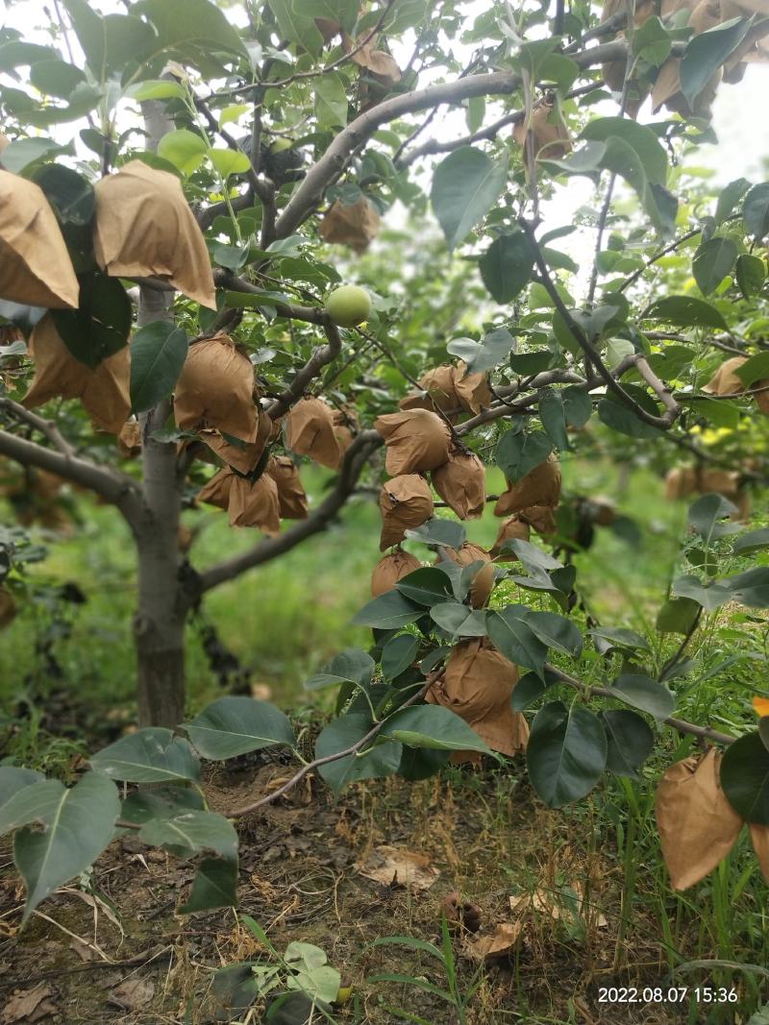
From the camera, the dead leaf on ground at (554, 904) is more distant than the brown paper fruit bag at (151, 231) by 0.31 m.
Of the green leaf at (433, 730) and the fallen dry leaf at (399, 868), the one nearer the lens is the green leaf.
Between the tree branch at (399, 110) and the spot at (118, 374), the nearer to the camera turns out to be the spot at (118, 374).
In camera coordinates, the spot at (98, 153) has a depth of 1.27 m.
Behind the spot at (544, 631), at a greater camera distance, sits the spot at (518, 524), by 0.35 m.
